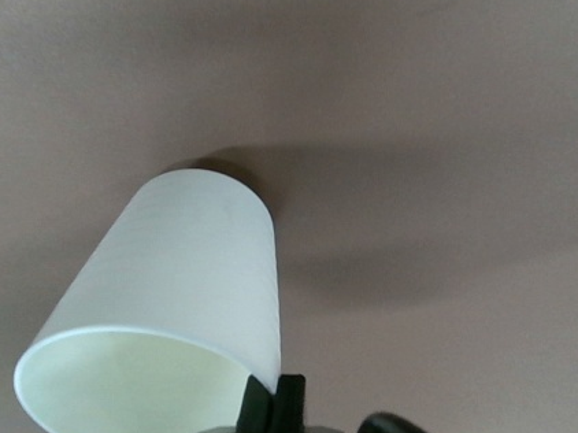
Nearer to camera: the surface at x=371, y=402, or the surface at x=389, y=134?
the surface at x=389, y=134

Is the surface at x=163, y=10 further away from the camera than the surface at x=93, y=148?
nope

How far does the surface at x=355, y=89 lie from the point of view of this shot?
7.2 inches

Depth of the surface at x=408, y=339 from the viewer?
9.2 inches

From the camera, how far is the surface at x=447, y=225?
8.1 inches

